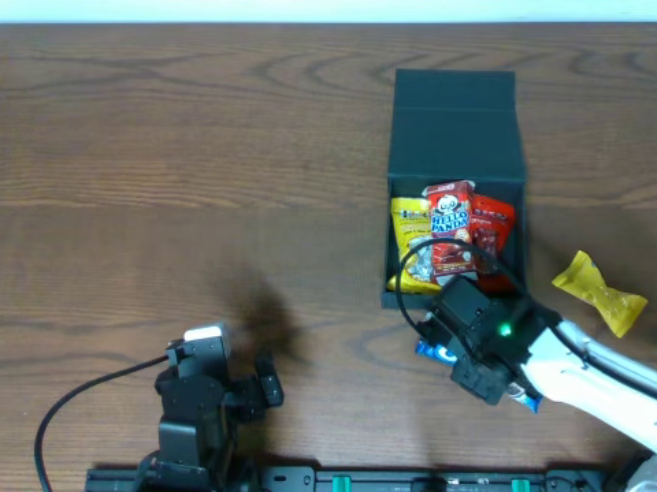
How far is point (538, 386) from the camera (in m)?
0.574
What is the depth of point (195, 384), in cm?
60.9
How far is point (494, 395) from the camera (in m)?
0.760
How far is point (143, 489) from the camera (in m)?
0.588
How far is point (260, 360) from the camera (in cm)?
72.5
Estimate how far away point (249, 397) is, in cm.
71.2
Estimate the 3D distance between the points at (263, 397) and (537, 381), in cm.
33.8
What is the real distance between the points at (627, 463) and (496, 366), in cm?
23.9
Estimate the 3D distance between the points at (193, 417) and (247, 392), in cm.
13.6
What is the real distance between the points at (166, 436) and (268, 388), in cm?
17.7
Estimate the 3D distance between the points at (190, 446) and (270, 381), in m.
0.165
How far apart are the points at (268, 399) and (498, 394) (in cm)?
27.7
